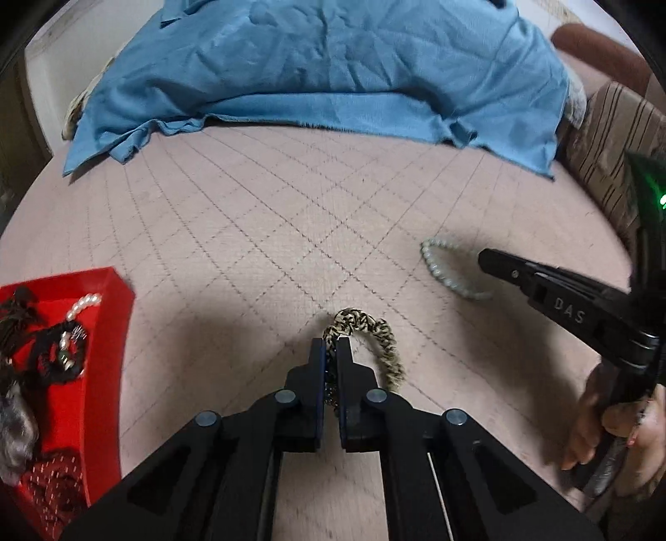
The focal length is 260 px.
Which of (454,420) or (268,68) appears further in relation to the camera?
(268,68)

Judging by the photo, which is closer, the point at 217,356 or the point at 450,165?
the point at 217,356

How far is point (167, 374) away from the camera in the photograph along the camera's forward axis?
12.9 centimetres

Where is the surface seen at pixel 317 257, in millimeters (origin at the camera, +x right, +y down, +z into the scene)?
(-10, -16, 187)

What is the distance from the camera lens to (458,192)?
0.819ft

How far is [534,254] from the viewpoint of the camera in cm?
21.0

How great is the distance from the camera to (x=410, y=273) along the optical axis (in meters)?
0.186

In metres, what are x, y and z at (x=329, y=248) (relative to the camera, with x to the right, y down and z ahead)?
(-0.001, -0.023, 0.193)

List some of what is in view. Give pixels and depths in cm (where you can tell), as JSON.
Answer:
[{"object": "red tray", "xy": [104, 332]}, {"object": "leopard-print band", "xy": [374, 332]}, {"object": "blue blanket", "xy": [333, 75], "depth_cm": 28.9}]

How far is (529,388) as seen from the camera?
135 mm

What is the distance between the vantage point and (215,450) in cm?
5.7

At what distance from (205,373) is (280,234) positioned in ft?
0.384

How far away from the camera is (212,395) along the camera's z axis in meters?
0.127

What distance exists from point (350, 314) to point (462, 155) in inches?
12.49

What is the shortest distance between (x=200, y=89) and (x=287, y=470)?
18.37 inches

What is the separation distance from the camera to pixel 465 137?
32.2 cm

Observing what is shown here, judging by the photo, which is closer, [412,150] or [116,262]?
[116,262]

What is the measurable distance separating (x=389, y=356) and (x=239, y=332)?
94mm
